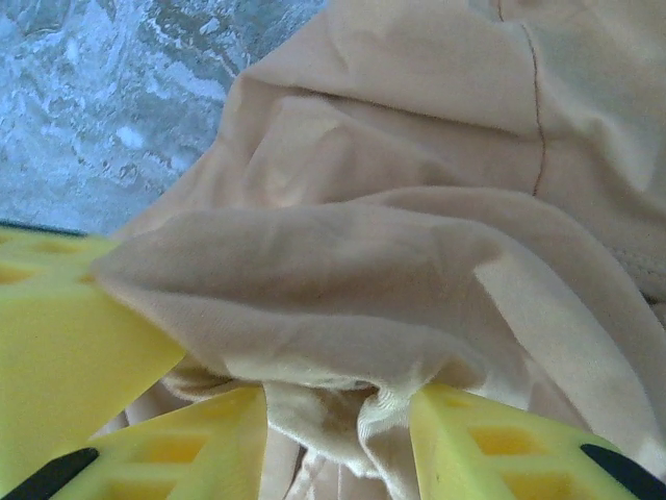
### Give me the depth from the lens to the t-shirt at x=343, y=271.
~95 millimeters.

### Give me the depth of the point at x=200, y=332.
~73 millimeters.

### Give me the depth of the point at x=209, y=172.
~227 millimeters.

